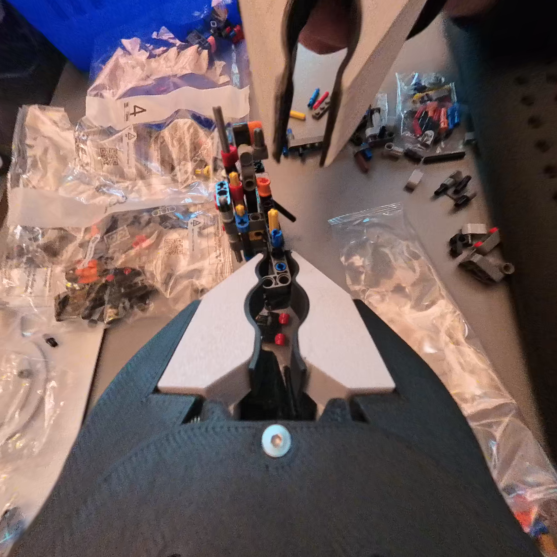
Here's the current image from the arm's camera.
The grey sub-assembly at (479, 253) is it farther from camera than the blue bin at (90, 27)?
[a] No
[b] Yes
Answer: a
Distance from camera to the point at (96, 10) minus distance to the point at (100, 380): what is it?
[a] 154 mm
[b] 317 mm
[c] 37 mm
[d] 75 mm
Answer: d
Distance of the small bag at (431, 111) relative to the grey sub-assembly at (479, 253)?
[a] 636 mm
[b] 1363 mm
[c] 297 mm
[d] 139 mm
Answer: d
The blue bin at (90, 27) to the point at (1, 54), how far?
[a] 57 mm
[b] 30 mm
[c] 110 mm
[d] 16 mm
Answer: c
